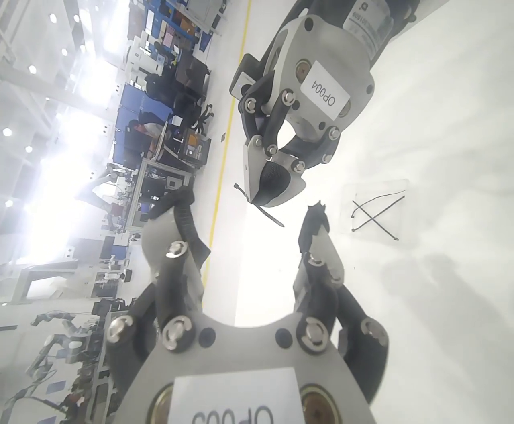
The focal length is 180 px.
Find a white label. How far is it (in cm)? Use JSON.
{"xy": [320, 87], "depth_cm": 13.1}
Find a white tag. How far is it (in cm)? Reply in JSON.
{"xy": [368, 21], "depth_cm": 12.6}
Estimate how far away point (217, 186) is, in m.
2.49
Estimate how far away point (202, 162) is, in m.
3.05
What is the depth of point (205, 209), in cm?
269.8
